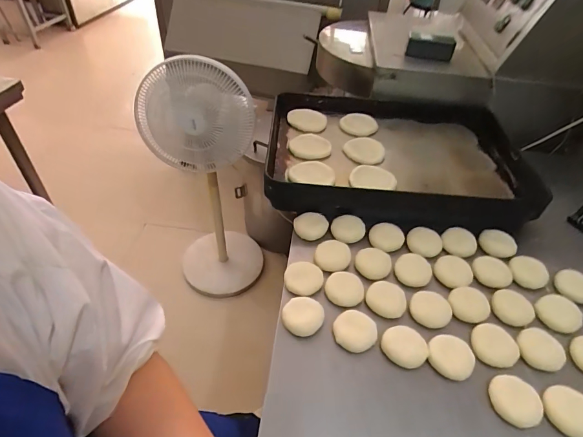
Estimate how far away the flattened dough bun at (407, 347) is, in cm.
57.1
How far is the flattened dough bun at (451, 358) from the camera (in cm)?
56.3
